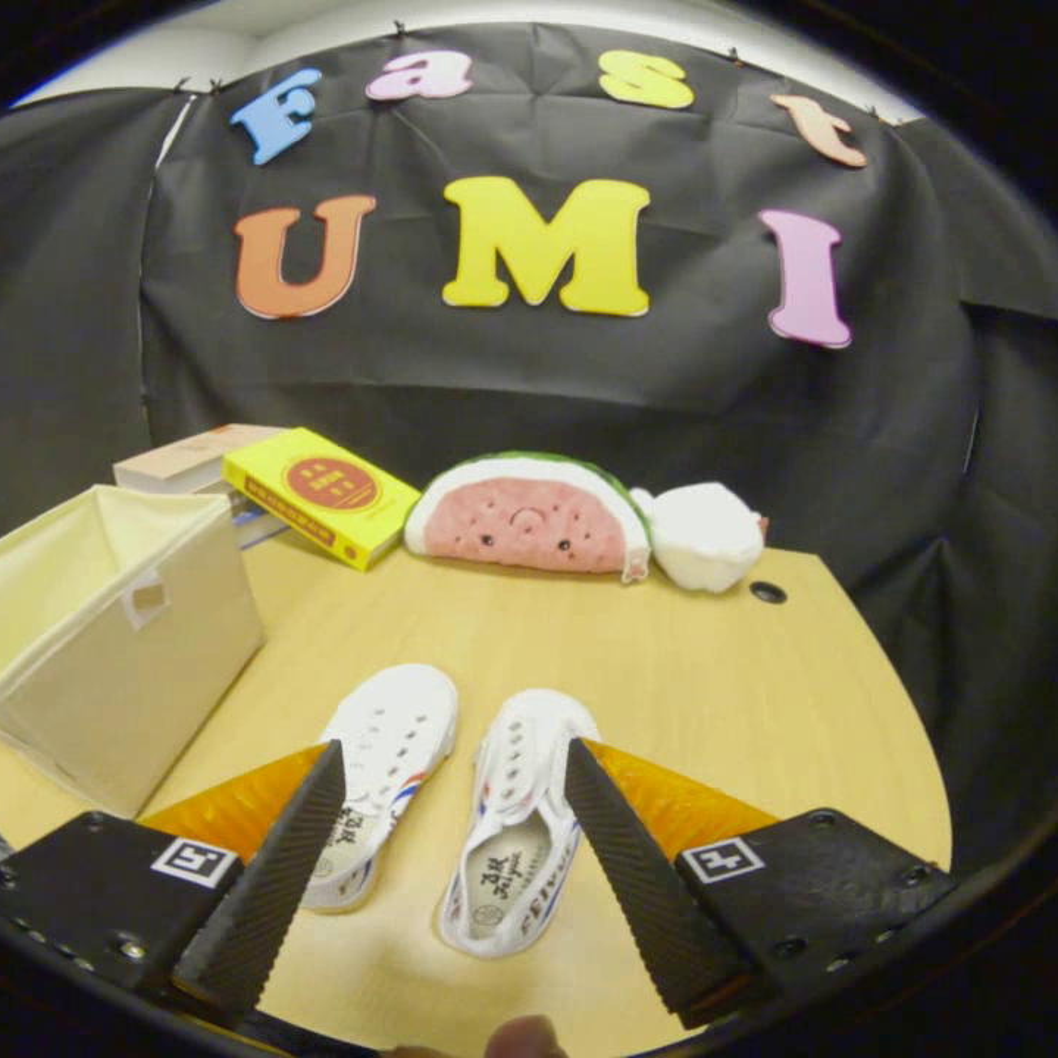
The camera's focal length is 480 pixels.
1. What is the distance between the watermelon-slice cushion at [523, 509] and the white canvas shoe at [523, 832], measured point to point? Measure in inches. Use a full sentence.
Between the watermelon-slice cushion at [523, 509] and the white canvas shoe at [523, 832], the distance is 15.7 in.
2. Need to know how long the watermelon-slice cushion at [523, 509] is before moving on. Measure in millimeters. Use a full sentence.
Lengthwise, the watermelon-slice cushion at [523, 509] comes in at around 264 mm.
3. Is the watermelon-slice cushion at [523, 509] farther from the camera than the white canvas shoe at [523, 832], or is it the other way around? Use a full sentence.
Of the watermelon-slice cushion at [523, 509] and the white canvas shoe at [523, 832], the one with the larger depth is the watermelon-slice cushion.
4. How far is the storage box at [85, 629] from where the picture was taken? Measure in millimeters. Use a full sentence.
Relative to the camera, the storage box at [85, 629] sits at a depth of 185 mm.
